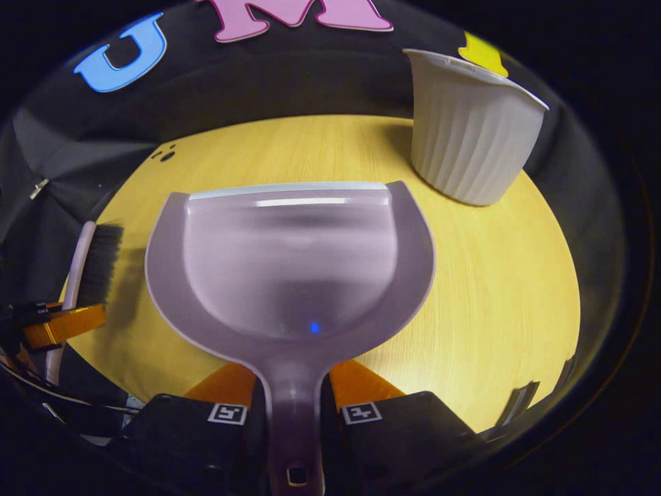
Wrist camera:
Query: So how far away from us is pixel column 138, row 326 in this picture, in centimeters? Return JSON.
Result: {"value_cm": 18.3}
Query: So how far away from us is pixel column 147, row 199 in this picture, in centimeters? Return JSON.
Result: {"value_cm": 31.6}
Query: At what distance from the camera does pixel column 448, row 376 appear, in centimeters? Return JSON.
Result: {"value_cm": 15.0}
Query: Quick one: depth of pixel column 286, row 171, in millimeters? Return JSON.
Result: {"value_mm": 316}
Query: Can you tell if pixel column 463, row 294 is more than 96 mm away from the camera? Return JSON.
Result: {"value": true}
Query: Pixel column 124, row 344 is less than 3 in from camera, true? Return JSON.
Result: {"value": false}
